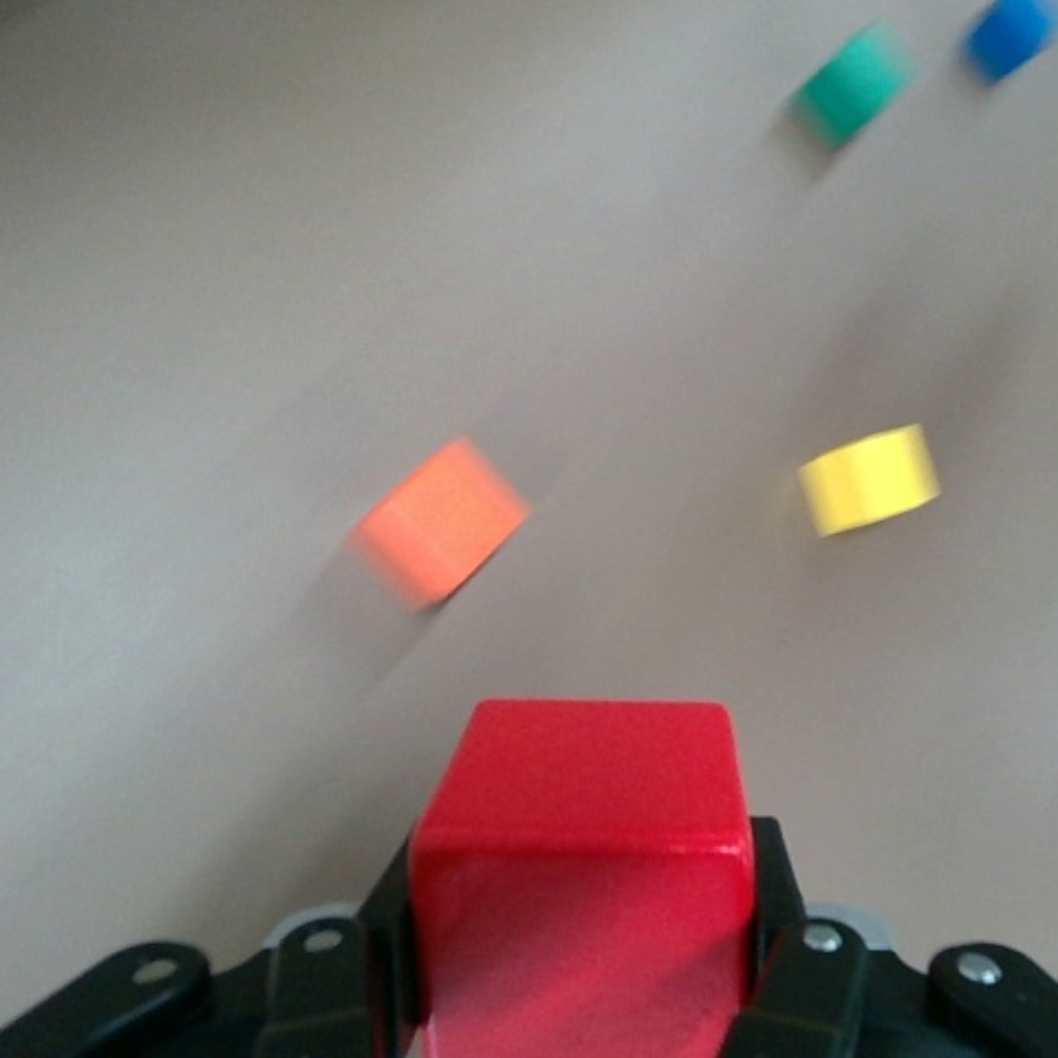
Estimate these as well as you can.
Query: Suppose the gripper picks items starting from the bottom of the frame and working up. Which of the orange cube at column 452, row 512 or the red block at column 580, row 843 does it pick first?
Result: the red block
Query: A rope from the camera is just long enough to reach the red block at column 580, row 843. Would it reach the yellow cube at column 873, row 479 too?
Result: no
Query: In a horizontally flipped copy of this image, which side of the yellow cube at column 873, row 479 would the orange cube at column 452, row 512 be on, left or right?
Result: right
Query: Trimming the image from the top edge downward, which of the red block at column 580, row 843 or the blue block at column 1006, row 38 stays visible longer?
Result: the red block
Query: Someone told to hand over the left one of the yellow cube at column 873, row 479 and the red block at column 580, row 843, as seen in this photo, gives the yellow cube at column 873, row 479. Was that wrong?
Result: yes
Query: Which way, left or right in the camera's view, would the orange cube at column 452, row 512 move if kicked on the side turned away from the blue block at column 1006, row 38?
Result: right
